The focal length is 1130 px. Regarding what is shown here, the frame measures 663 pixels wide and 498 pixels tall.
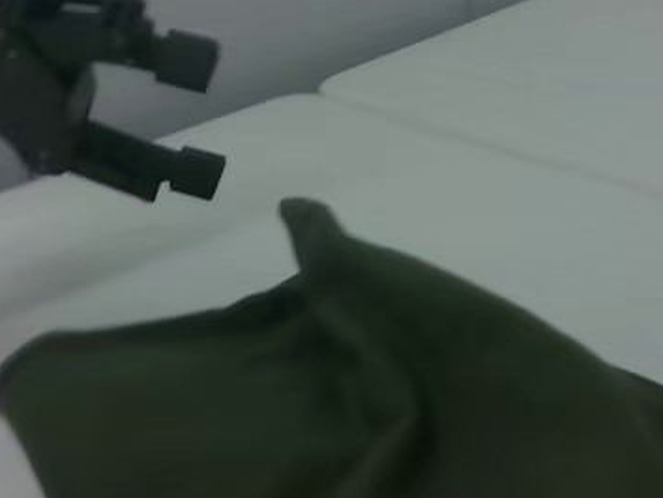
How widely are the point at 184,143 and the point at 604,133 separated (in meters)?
0.300

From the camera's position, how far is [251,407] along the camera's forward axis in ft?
1.474

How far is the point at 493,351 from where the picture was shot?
0.425 m

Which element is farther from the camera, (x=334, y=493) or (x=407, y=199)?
(x=407, y=199)

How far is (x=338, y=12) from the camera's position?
0.911 metres

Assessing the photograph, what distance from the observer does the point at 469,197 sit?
612mm

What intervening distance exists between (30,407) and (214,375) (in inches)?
3.15

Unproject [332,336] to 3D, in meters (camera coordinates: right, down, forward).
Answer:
(0.000, 0.037, 0.479)

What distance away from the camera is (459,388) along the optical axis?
0.421 meters

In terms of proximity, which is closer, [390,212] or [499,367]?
[499,367]

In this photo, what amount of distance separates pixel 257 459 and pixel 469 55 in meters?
0.508

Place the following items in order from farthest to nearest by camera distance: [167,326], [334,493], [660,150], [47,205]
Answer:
[47,205], [660,150], [167,326], [334,493]

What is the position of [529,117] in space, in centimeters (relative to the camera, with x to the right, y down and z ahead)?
(12.3, -8.2, 71.0)

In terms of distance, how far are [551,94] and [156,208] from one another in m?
0.264

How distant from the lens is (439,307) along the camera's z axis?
44.5cm

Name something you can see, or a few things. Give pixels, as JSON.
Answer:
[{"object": "small peak", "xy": [304, 219]}]

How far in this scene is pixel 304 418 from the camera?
0.435 m

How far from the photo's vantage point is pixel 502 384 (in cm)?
41.5
